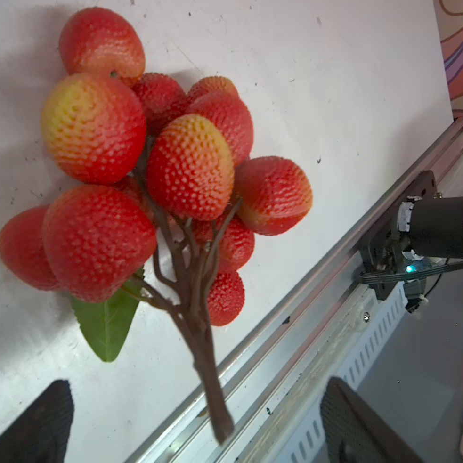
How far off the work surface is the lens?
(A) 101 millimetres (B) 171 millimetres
B
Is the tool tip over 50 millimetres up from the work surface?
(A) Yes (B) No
A
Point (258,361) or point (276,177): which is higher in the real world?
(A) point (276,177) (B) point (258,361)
A
